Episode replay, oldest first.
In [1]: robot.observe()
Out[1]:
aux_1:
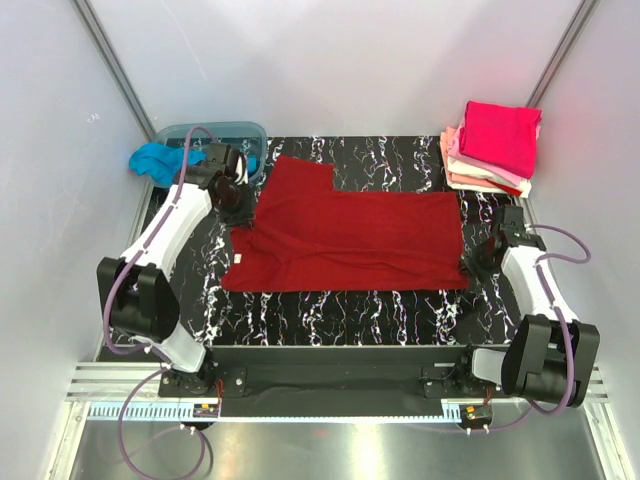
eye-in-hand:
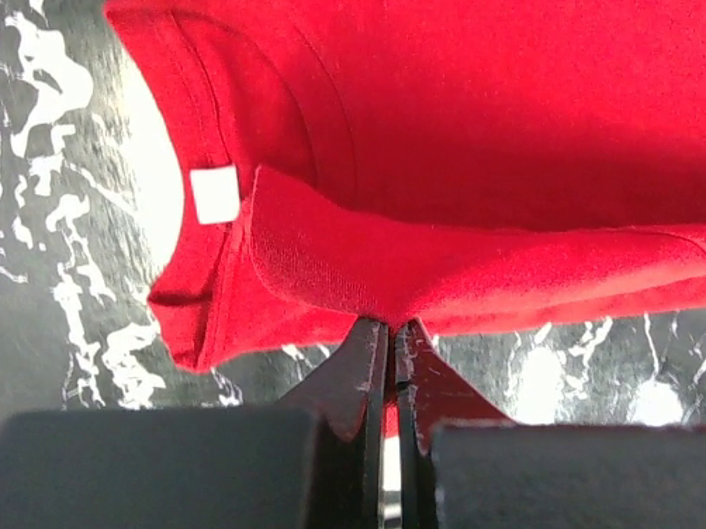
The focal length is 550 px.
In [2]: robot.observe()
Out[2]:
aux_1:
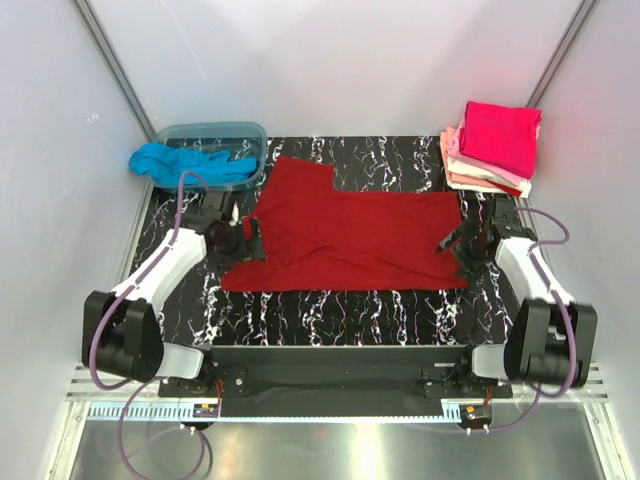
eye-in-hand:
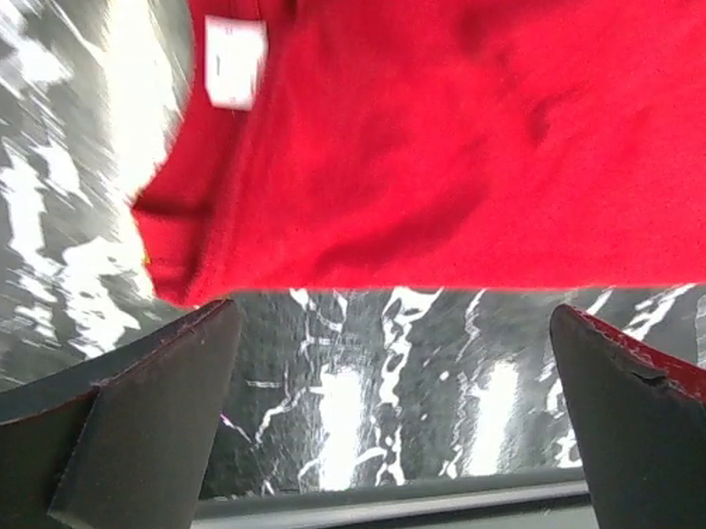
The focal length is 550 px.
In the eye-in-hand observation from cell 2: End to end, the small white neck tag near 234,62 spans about 3.2 centimetres.
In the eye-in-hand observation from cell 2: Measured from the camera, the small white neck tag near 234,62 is 20.3 centimetres away.
